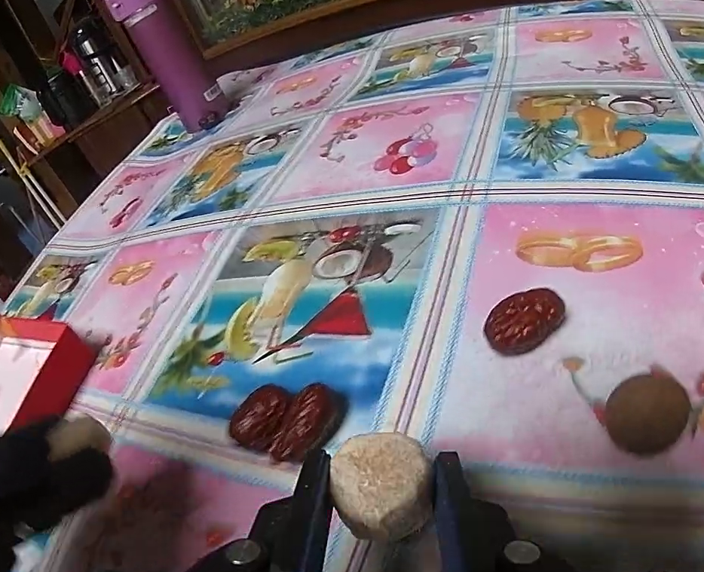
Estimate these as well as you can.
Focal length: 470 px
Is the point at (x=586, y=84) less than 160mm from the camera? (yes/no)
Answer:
no
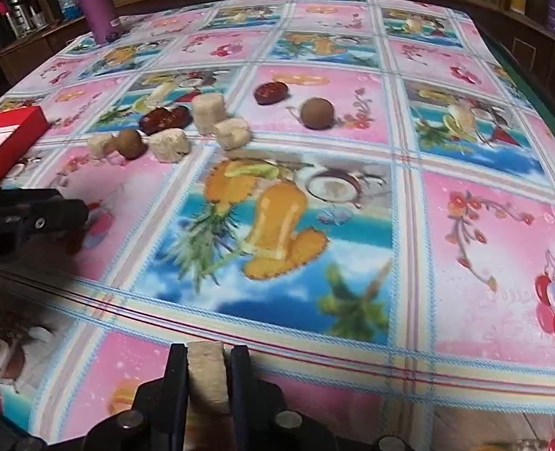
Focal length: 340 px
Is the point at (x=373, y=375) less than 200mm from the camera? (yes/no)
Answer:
yes
